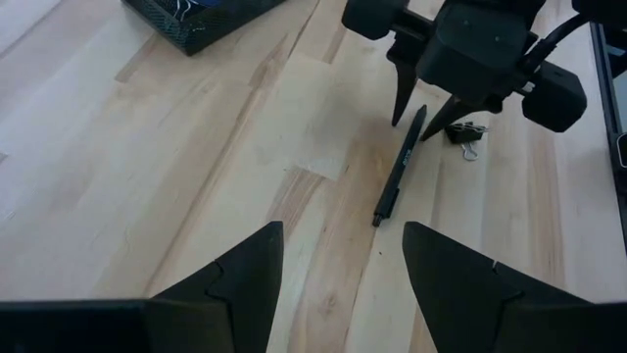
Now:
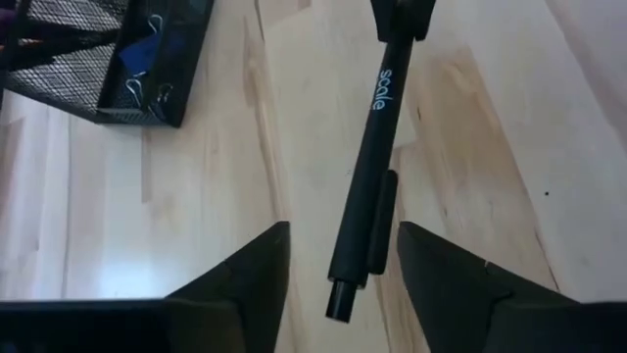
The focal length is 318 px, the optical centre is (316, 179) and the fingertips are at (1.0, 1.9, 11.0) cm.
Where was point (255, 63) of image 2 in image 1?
[273, 64]
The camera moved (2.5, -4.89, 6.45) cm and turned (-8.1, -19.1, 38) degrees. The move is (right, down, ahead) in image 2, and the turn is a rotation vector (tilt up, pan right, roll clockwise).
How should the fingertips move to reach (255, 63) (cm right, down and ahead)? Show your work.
Match in image 1: (273, 64)
Lens distortion: small
Corrected for the turn = (273, 64) rotated by (8.1, 19.1, -38) degrees = (294, 36)
Shift in x = 294 − 255 = 39 px
Pixels from centre = 294 − 316 = -22 px
Depth = (focal length × move right − pixels from centre × move ahead) / shift = (318 × 2.5 − (-22) × 6.45) / 39 = (795 − (-141.9)) / 39 = 936.9 / 39 = 24.0 cm
Right of the camera = (x − centre x) × depth / focal length = (255 − 316) × 24.0 / 318 = -4.6 cm
Down from the camera = (y − centre y) × depth / focal length = (63 − 179) × 24.0 / 318 = -8.8 cm
From the fingertips = (right, down, depth) − fingertips = (-4.6, -8.8, 24.0) − (1.0, 1.9, 11.0) = (-5.6, -10.7, 13.0) cm
If I closed now, would that point be between the fingertips? no
